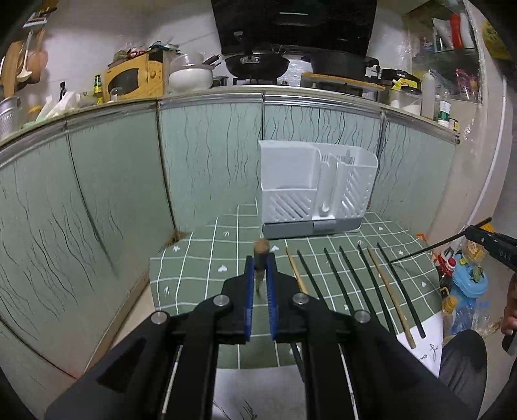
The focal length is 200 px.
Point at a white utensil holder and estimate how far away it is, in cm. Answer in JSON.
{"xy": [315, 191], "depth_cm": 36.1}
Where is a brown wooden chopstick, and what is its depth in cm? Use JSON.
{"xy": [260, 250], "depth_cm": 11.3}
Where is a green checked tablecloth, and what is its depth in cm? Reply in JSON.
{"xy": [207, 268], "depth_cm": 32.8}
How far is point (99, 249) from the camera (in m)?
0.485
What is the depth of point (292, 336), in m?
0.064
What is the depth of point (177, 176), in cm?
83.5
